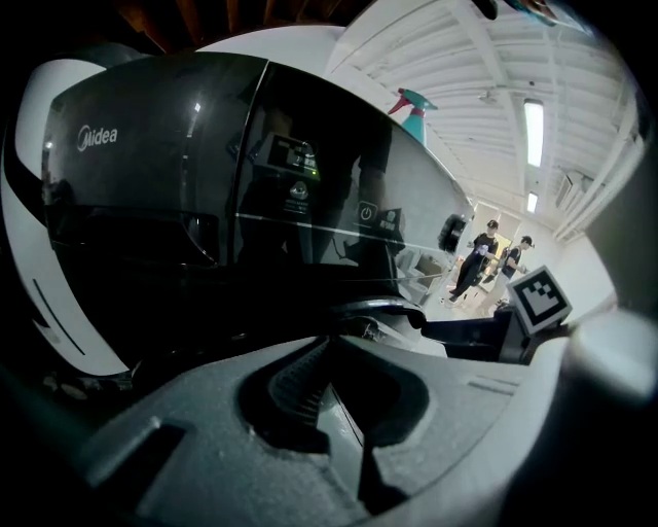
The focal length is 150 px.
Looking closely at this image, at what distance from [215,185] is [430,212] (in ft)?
0.598

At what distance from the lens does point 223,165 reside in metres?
0.062

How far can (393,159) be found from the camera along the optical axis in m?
0.097

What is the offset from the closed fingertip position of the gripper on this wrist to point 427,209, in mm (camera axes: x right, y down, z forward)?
(92, -105, 28)

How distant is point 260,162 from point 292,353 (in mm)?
105

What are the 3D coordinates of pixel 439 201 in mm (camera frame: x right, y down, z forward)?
(121, -64, 142)

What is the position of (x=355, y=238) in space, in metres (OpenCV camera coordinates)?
(0.020, -0.017, 0.115)

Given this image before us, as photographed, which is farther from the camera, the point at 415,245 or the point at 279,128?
the point at 415,245

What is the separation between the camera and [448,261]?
0.238 metres

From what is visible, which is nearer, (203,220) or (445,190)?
(203,220)

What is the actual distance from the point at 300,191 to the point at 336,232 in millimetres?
36

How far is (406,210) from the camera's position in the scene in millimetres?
125

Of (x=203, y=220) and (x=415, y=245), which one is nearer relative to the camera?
(x=203, y=220)

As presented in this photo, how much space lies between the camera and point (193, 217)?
65 mm

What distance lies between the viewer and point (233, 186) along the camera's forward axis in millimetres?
68

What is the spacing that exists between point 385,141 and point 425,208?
80 millimetres

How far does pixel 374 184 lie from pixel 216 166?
0.097 metres

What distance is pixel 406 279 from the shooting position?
0.590 feet

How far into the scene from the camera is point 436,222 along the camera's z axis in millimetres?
156

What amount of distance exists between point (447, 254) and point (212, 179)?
0.980ft

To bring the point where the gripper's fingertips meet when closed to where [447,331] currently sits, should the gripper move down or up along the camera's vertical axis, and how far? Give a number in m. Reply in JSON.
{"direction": "down", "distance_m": 0.039}

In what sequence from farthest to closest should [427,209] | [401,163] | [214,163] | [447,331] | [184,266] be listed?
[447,331]
[427,209]
[401,163]
[184,266]
[214,163]

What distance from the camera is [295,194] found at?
8.3cm

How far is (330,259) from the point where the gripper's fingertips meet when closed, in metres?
0.056

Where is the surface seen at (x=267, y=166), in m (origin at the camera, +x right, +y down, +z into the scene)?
(-0.031, -0.049, 0.070)

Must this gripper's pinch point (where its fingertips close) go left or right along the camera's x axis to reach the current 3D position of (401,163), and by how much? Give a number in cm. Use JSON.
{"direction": "right", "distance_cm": 4.8}

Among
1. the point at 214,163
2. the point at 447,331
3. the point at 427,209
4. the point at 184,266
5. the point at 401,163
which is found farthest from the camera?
the point at 447,331
